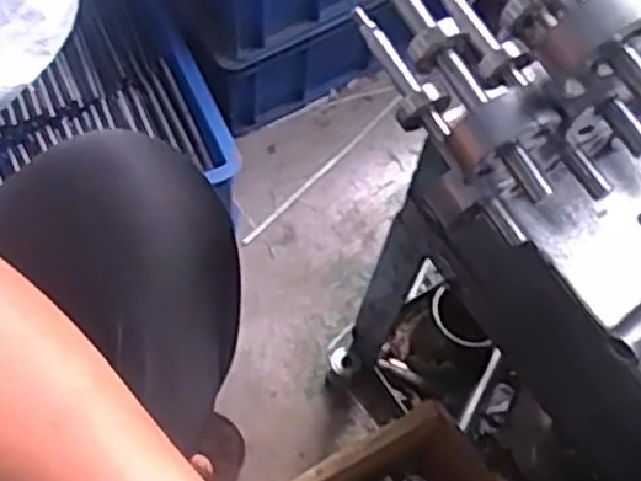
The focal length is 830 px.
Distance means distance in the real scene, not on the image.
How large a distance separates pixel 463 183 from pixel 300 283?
0.53m

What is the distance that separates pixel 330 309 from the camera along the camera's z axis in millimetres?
920

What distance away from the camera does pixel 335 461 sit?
0.65 metres

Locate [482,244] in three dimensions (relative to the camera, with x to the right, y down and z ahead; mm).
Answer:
(101, 3, 541)

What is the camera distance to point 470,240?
544 millimetres

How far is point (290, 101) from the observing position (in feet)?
3.34

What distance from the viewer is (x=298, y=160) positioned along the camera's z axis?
39.23 inches

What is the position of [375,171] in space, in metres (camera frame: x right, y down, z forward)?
(0.062, -0.082, 0.998)

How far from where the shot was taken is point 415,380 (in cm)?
85.9

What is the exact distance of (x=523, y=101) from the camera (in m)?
0.38

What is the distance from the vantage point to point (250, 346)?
0.90 metres

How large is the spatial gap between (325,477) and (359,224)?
0.38m

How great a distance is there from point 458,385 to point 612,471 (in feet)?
0.51

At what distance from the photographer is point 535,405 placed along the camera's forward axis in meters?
0.82

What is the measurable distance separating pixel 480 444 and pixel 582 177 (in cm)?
43.8

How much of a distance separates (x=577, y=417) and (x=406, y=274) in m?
0.27

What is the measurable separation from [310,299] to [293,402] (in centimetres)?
11.8

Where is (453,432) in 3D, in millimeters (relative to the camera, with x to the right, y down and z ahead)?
(125, 185, 814)
